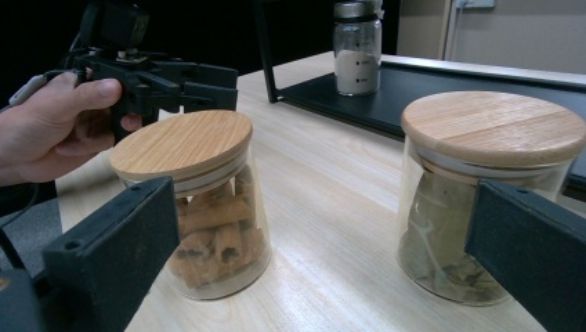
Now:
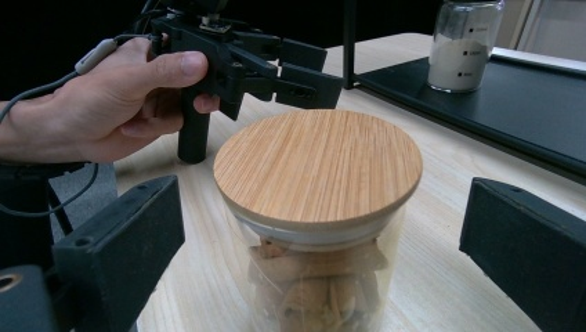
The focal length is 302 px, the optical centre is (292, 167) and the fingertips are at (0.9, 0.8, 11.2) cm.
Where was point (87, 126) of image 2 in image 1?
[22, 148]
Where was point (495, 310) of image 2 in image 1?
[352, 246]
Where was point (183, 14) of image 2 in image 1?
[102, 51]
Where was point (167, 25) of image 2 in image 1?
[88, 60]
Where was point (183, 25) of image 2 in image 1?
[101, 59]
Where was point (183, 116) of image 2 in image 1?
[113, 135]
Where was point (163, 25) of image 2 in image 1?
[84, 61]
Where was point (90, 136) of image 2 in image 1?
[26, 157]
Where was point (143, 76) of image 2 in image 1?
[67, 102]
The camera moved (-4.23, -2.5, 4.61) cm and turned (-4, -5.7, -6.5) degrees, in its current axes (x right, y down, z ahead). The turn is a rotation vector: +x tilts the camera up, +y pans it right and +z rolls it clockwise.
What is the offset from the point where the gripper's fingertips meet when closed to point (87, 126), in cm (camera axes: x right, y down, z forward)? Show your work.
In image 1: (22, 148)
Lens distortion: small
With the camera's turn undone = (22, 148) rotated by (4, 5.7, 6.5) degrees = (74, 102)
Shift in y = 102 − 126 = -24 px
Pixels from centre = 102 − 167 = -65 px
Depth = (focal length × move down − pixels from centre × move ahead) / shift = (302 × (-2.5) − (-65) × 4.61) / (-24) = (-755 − (-299.65)) / (-24) = -455.35 / (-24) = 19.0 cm
Right of the camera = (x − centre x) × depth / focal length = (87 − 292) × 19.0 / 302 = -12.9 cm
Down from the camera = (y − centre y) × depth / focal length = (126 − 167) × 19.0 / 302 = -2.6 cm
Offset = (right, down, depth) − fingertips = (-12.9, -2.6, 19.0) − (0.9, 0.8, 11.2) = (-13.8, -3.4, 7.8) cm
Between the fingers? no
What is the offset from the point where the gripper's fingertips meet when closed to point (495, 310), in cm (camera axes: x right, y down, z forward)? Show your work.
In image 1: (352, 246)
Lens distortion: small
With the camera's turn undone = (352, 246) rotated by (4, 5.7, 6.5) degrees = (374, 233)
Shift in x = 374 − 495 = -121 px
Pixels from centre = 374 − 292 = 82 px
Depth = (focal length × move right − pixels from centre × move ahead) / shift = (302 × (-4.23) − 82 × 4.61) / (-121) = (-1277.46 − 378.02) / (-121) = -1655.48 / (-121) = 13.7 cm
Right of the camera = (x − centre x) × depth / focal length = (495 − 292) × 13.7 / 302 = 9.2 cm
Down from the camera = (y − centre y) × depth / focal length = (310 − 167) × 13.7 / 302 = 6.5 cm
Offset = (right, down, depth) − fingertips = (9.2, 6.5, 13.7) − (0.9, 0.8, 11.2) = (8.3, 5.7, 2.5) cm
Between the fingers? no
